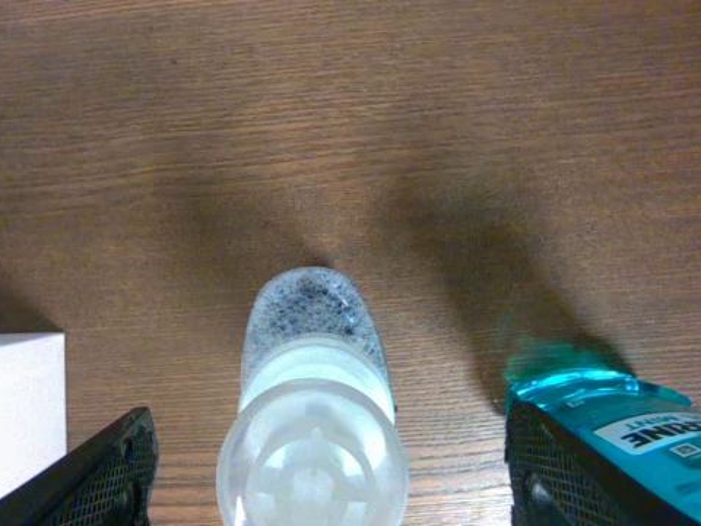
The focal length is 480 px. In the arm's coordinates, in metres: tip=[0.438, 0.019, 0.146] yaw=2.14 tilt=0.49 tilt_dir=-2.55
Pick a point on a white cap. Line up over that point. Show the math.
White cap: pixel (311, 469)
Spot straight below the gripper: (311, 435)
Error right in the picture ≈ 0.000 m
Error up in the picture ≈ -0.002 m
Picture right, in the arm's axes = (cos(yaw), sin(yaw)) = (cos(2.14), sin(2.14)) = (-0.539, 0.842)
Picture up, in the arm's axes = (-sin(yaw), cos(yaw)) = (-0.842, -0.539)
Move = error right × picture right + error up × picture up = 0.000 × (-0.539, 0.842) + (-0.002) × (-0.842, -0.539) = (0.002, 0.001) m
Goal = tip + move = (0.438, 0.019) + (0.002, 0.001) = (0.440, 0.020) m
Length of the move = √(0.002² + 0.001²) = 0.002 m
Already lined up (within 0.02 m)? 0.002 < 0.02, so yes
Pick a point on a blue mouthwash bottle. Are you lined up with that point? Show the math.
Blue mouthwash bottle: pixel (584, 460)
Spot straight below the gripper: (311, 435)
Error right in the picture ≈ 0.041 m
Error up in the picture ≈ 0.003 m
Picture right, in the arm's axes = (cos(yaw), sin(yaw)) = (cos(2.14), sin(2.14)) = (-0.539, 0.842)
Picture up, in the arm's axes = (-sin(yaw), cos(yaw)) = (-0.842, -0.539)
Move = error right × picture right + error up × picture up = 0.041 × (-0.539, 0.842) + 0.003 × (-0.842, -0.539) = (-0.025, 0.033) m
Goal = tip + move = (0.438, 0.019) + (-0.025, 0.033) = (0.413, 0.052) m
Length of the move = √((-0.025)² + 0.033²) = 0.041 m
Lined up (within 0.02 m)? 0.041 ≥ 0.02, so no
